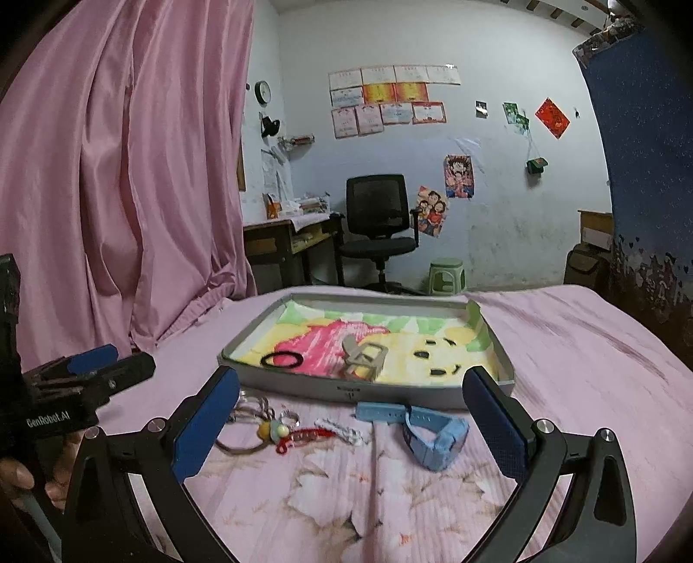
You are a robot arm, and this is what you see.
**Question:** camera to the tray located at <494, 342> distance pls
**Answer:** 12.7 inches

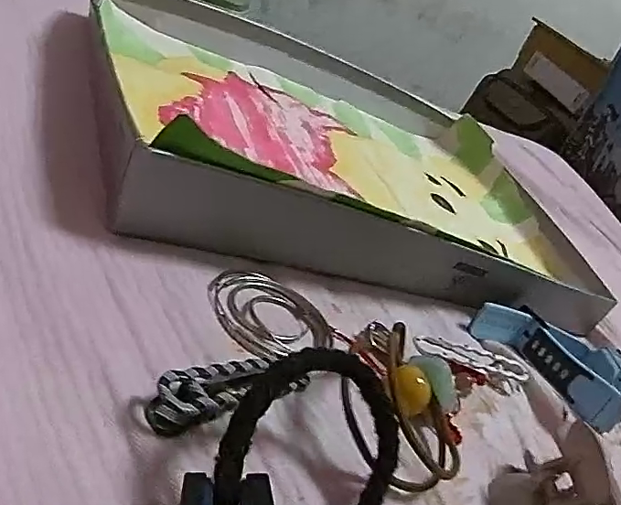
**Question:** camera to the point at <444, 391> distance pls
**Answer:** 7.4 inches

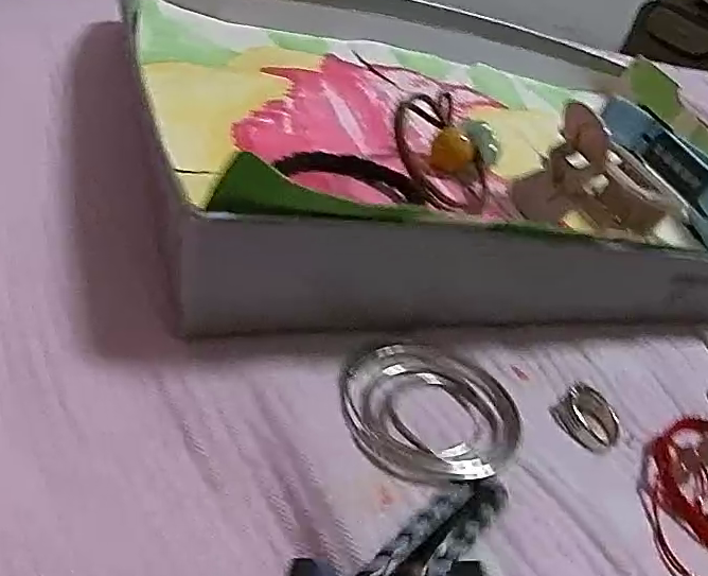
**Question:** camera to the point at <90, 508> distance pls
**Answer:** 4.2 inches

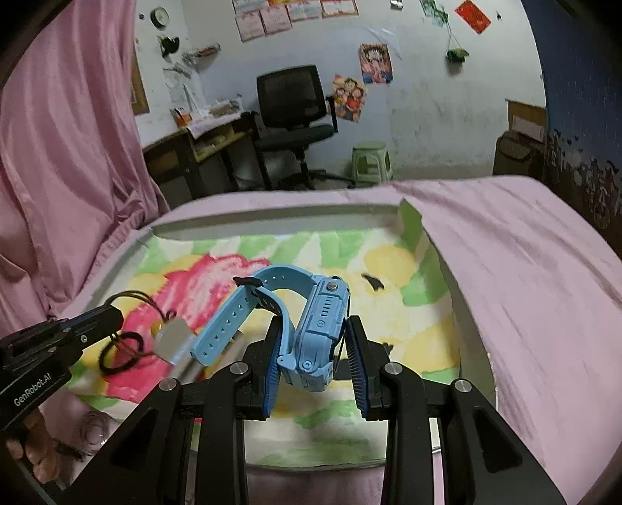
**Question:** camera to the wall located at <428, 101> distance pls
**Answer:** 57.7 inches

